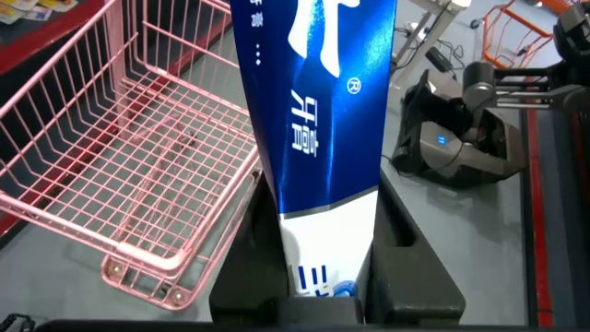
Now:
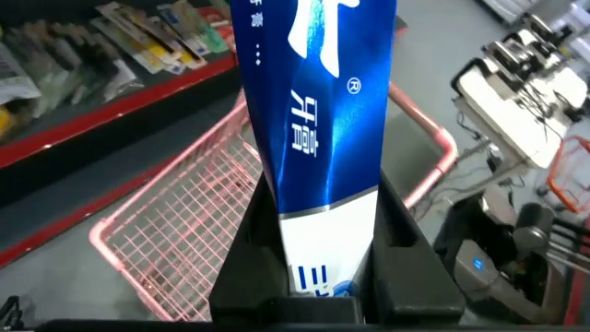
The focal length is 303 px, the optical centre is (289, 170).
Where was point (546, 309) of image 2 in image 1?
[511, 160]
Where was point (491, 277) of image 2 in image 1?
[457, 147]
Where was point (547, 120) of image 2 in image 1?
out of view
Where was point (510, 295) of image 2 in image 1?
[478, 158]
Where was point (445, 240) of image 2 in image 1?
[406, 133]
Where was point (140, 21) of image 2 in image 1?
out of view
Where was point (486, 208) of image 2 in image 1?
[434, 90]
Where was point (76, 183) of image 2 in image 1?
out of view
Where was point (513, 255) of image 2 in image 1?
[470, 122]
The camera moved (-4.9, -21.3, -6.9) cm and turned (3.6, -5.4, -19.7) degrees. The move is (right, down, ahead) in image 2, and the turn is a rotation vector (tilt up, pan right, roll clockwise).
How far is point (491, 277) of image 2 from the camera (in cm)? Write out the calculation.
Match in image 1: (457, 147)
Lens distortion: small
With the camera's turn undone = (457, 147) rotated by (-3.6, 5.4, 19.7) degrees = (491, 232)
Disparity in y = 232 - 277 = -45 px
Pixels from centre = 232 - 170 = 62 px
Depth = (focal length * move down - pixels from centre * move ahead) / disparity = (303 * (-21.3) - 62 * (-6.9)) / (-45) = (-6453.9 - (-427.8)) / (-45) = -6026.1 / (-45) = 133.9 cm
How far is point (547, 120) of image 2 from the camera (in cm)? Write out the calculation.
Match in image 1: out of view, so can't triangulate
Depth by eye ≈ 107.4 cm
